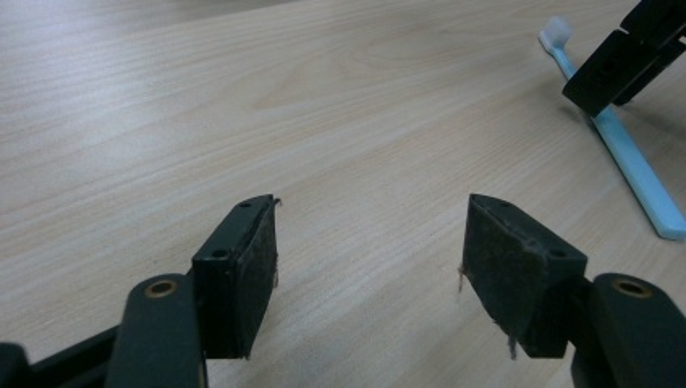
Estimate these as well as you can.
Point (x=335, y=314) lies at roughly 11 cm from the camera.
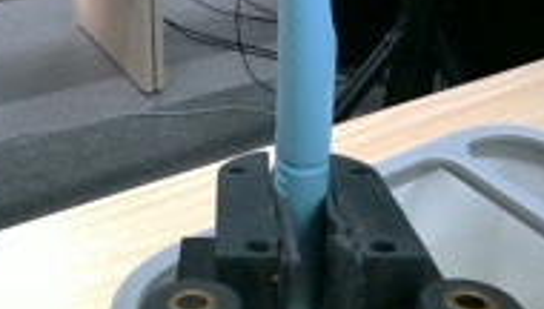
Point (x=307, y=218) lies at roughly 9 cm from the camera.
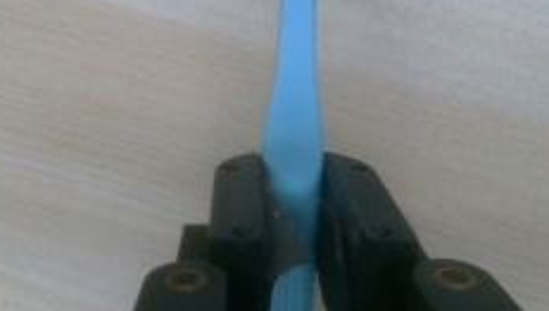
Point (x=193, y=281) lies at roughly 7 cm from the camera.
